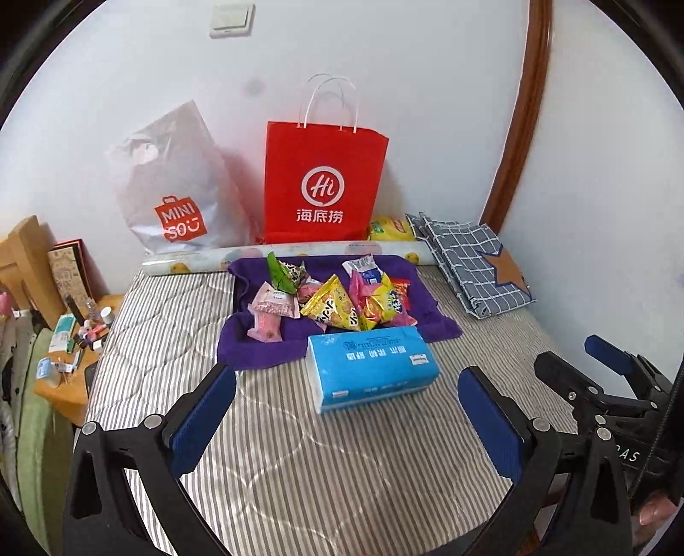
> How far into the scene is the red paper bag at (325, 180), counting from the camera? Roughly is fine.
19 inches from the camera.
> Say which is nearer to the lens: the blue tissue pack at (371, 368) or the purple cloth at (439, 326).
The blue tissue pack sits closer.
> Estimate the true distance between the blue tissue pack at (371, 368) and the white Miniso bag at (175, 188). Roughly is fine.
Close to 17 inches.
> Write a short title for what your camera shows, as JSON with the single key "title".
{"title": "Snacks and Shopping Bags on a Striped Bed"}
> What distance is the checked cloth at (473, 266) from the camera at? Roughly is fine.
It's about 23 inches away.
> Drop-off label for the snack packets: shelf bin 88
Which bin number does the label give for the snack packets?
Bin 88
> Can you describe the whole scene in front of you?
A striped, quilted bed surface sits against white walls, with a white bag and a red bag standing at the back. In the middle, colourful snack packets lie on a purple cloth with a blue pack in front, and a folded checked cloth with a star is to the right. A small wooden surface cluttered with little items is on the left, and black gripper fingers with blue pads reach in from the bottom.
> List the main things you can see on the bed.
Two shopping bags, snack packets, purple cloth, blue pack, checked cloth
